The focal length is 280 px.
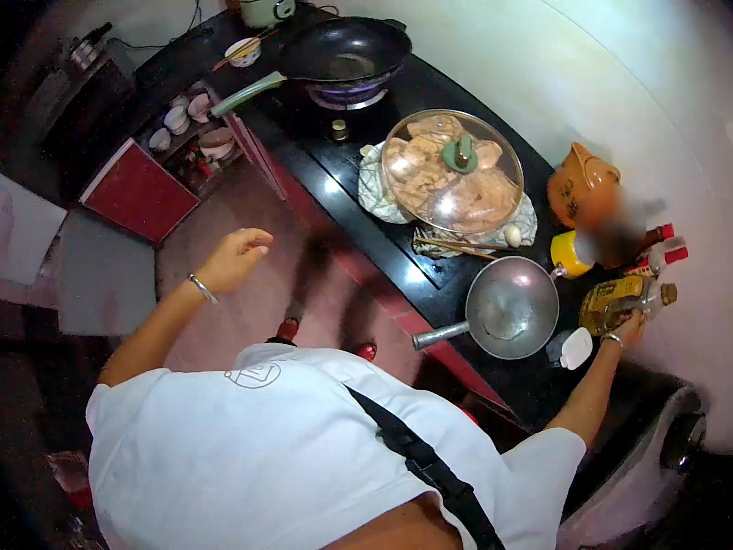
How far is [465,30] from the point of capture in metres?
0.676

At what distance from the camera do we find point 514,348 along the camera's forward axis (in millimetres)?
509

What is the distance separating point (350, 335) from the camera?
4.370 ft

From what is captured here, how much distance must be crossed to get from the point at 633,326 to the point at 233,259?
27.42 inches

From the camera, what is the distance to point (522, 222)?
589 mm

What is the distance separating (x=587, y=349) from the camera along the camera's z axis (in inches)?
18.29

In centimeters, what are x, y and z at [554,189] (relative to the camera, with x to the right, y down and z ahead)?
(45.5, -21.0, 55.2)

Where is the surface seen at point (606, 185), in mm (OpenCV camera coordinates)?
(539, -204, 438)

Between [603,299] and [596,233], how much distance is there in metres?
0.159

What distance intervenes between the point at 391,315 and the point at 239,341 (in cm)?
80.3

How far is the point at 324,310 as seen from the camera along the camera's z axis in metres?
1.347

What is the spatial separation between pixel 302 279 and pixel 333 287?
160 mm

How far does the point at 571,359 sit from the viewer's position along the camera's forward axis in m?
0.464

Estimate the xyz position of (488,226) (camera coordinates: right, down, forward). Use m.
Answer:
(0.271, -0.108, 0.581)

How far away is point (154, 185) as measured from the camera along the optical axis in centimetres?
117.4

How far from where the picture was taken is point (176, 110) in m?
0.968

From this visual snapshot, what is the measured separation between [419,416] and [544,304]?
17.01 inches

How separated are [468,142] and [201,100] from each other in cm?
128.9
